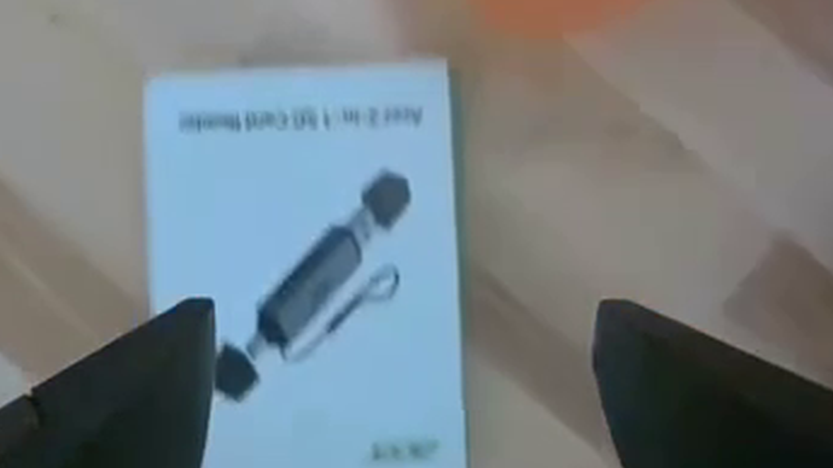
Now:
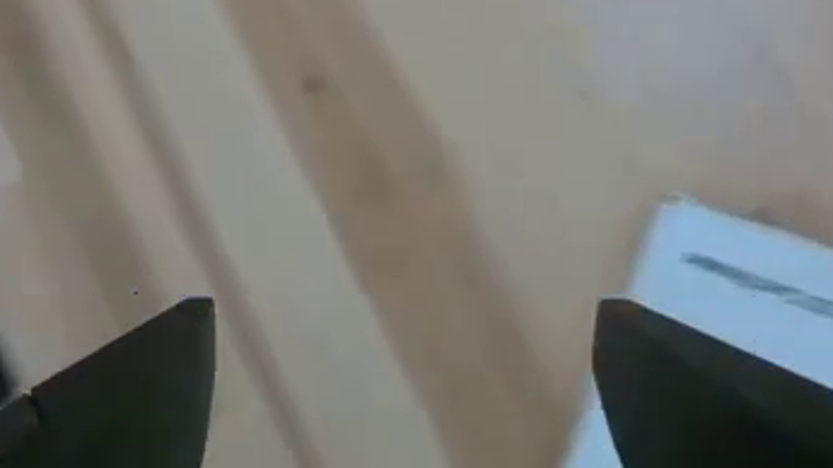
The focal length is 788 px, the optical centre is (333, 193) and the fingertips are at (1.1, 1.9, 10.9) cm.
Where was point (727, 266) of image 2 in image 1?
[217, 116]
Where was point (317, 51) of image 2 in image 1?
out of view
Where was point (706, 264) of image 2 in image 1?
[201, 123]
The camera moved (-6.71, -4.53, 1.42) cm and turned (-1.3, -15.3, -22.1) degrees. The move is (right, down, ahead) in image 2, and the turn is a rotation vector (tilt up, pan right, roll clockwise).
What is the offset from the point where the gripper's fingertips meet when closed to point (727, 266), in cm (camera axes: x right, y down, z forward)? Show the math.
Same point in image 1: (217, 116)
Lens distortion: small
Corrected for the turn = (217, 116) rotated by (1.3, 15.3, 22.1) degrees = (465, 100)
Parallax in x = 465 − 727 = -262 px
Pixels from centre = 465 − 333 = 132 px
Depth = (focal length × move right − pixels from centre × move ahead) ÷ parallax = (788 × (-6.71) − 132 × 1.42) ÷ (-262) = (-5287.48 − 187.44) ÷ (-262) = -5474.92 ÷ (-262) = 20.9 cm
Right of the camera = (x − centre x) × depth ÷ focal length = (727 − 333) × 20.9 ÷ 788 = 10.4 cm
Down from the camera = (y − centre y) × depth ÷ focal length = (266 − 193) × 20.9 ÷ 788 = 1.9 cm
From the fingertips = (right, down, depth) − fingertips = (10.4, 1.9, 20.9) − (1.1, 1.9, 10.9) = (9.3, 0.0, 10.0) cm
Is that point where the fingertips would close? no
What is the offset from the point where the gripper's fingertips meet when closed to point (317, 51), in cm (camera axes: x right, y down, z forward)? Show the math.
Same point in image 1: out of view, so can't triangulate
Depth by eye ≈ 24.2 cm
Right of the camera = (x − centre x) × depth ÷ focal length = (317 − 333) × 24.2 ÷ 788 = -0.5 cm
Down from the camera = (y − centre y) × depth ÷ focal length = (51 − 193) × 24.2 ÷ 788 = -4.4 cm
From the fingertips = (right, down, depth) − fingertips = (-0.5, -4.4, 24.2) − (1.1, 1.9, 10.9) = (-1.6, -6.3, 13.3) cm
Is that point where the fingertips would close? no
